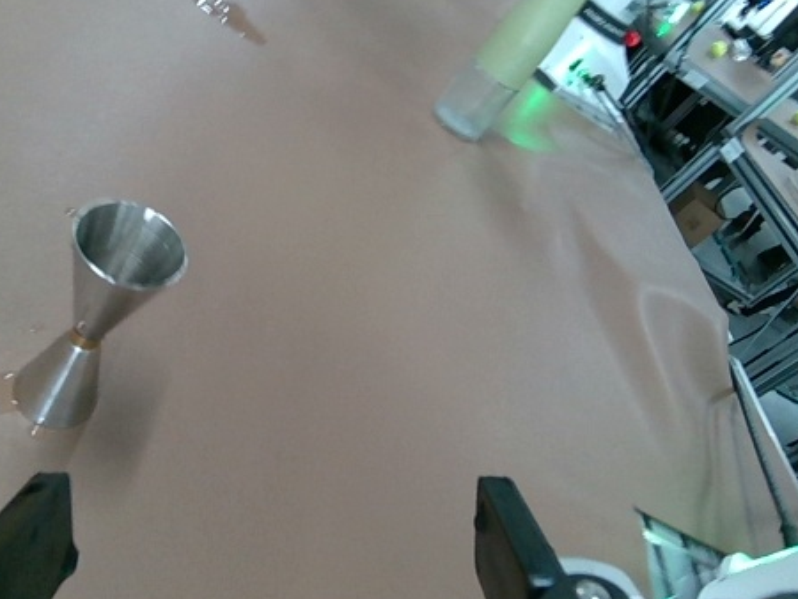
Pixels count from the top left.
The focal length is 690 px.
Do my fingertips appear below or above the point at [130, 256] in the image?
Below.

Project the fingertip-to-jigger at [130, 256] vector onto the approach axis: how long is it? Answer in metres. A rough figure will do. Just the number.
0.14

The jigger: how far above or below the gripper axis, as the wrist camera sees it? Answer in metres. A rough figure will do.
up by 0.04

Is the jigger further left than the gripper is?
Yes.

